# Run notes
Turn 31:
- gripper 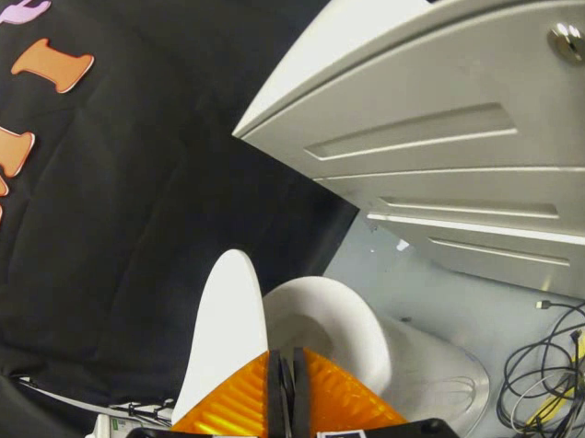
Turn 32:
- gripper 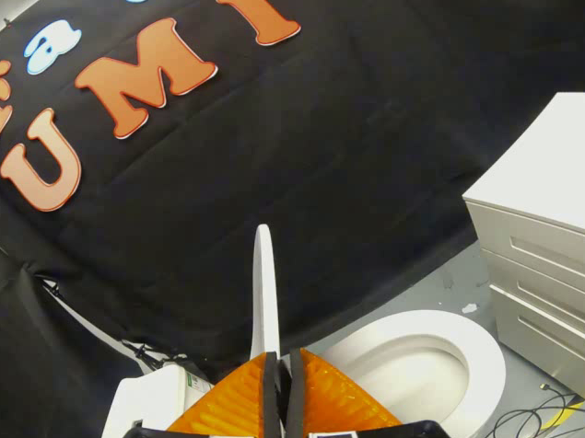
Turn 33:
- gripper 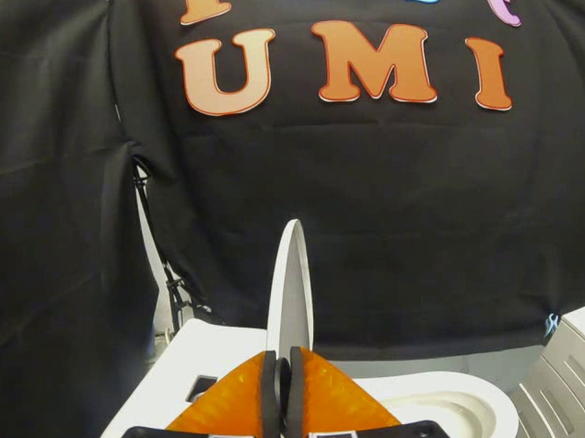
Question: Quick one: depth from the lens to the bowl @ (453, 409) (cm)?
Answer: 48

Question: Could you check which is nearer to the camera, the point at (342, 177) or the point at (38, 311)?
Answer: point at (38, 311)

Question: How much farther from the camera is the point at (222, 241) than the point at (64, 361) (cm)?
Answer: 57

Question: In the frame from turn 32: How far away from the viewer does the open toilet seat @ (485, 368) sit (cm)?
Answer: 35

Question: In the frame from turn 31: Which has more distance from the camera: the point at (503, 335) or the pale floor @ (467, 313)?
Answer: pale floor @ (467, 313)

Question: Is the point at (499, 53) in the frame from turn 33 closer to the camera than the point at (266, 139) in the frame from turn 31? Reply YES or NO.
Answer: NO

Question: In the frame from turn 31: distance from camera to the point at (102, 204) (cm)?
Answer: 84

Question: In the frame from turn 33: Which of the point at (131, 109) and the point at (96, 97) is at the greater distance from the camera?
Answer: point at (131, 109)

